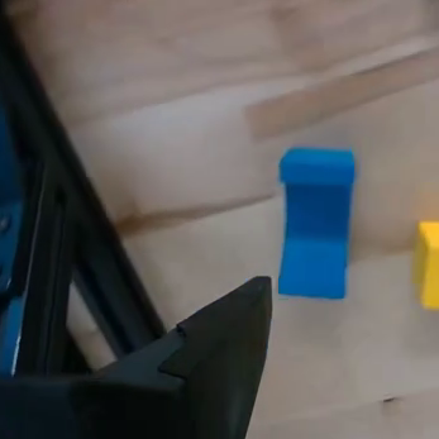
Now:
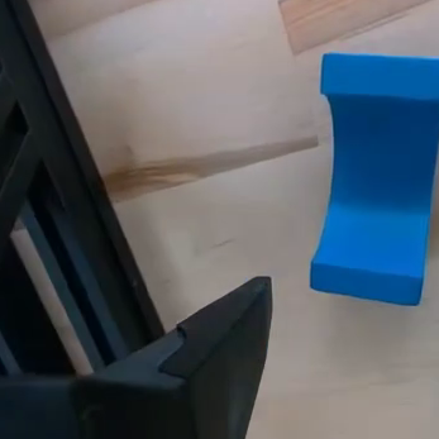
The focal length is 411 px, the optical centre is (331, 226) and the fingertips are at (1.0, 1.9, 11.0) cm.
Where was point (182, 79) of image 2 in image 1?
[176, 155]
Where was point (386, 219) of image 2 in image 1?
[322, 244]
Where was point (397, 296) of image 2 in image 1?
[331, 293]
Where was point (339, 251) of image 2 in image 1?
[295, 268]
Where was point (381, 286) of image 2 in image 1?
[322, 287]
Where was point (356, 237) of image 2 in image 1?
[304, 259]
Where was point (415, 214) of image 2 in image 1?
[339, 239]
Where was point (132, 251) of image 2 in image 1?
[138, 275]
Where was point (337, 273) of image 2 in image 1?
[294, 283]
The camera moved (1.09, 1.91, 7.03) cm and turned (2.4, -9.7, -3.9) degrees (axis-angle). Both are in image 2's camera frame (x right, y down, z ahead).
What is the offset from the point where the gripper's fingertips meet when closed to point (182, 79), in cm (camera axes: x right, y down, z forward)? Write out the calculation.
Match in image 1: (176, 155)
Lens distortion: small
Without the rotation = (176, 155) rotated by (-2.4, 9.7, 3.9) degrees = (256, 168)
Shift in y = 168 − 79 = 89 px
Pixels from centre = 168 − 226 = -58 px
Depth = (focal length × move down − pixels from centre × move ahead) / shift = (411 × 1.91 − (-58) × 7.03) / 89 = (785.01 − (-407.74)) / 89 = 1192.75 / 89 = 13.4 cm
Right of the camera = (x − centre x) × depth / focal length = (182 − 331) × 13.4 / 411 = -4.9 cm
Down from the camera = (y − centre y) × depth / focal length = (79 − 226) × 13.4 / 411 = -4.8 cm
From the fingertips = (right, down, depth) − fingertips = (-4.9, -4.8, 13.4) − (1.0, 1.9, 11.0) = (-5.9, -6.7, 2.4) cm
Would the fingertips close on that exact spot? no
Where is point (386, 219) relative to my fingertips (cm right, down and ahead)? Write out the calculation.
Match in image 1: (322, 244)
Lens distortion: small
Without the rotation = (322, 244) rotated by (-2.4, 9.7, 3.9) degrees = (390, 263)
Shift in y = 263 − 219 = 44 px
Pixels from centre = 263 − 226 = 37 px
Depth = (focal length × move down − pixels from centre × move ahead) / shift = (411 × 1.91 − 37 × 7.03) / 44 = (785.01 − 260.11) / 44 = 524.9 / 44 = 11.9 cm
Right of the camera = (x − centre x) × depth / focal length = (386 − 331) × 11.9 / 411 = 1.6 cm
Down from the camera = (y − centre y) × depth / focal length = (219 − 226) × 11.9 / 411 = -0.2 cm
From the fingertips = (right, down, depth) − fingertips = (1.6, -0.2, 11.9) − (1.0, 1.9, 11.0) = (0.6, -2.1, 0.9) cm
Would the fingertips close on that exact spot? no
